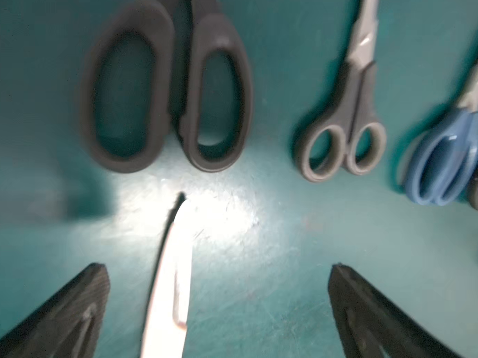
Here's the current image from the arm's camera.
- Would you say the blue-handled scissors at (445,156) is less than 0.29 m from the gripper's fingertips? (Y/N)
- Y
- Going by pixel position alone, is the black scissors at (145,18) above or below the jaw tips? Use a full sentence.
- In the picture, the black scissors at (145,18) is above the jaw tips.
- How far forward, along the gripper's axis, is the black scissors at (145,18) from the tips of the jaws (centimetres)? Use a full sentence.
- Along where the gripper points, the separation between its tips and the black scissors at (145,18) is 3.5 cm.
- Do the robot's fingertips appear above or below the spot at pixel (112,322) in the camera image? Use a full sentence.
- The robot's fingertips appear above the spot at pixel (112,322) in the camera image.
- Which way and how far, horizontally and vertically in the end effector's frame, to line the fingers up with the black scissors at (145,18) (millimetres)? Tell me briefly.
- Move 27 mm left and 89 mm up.
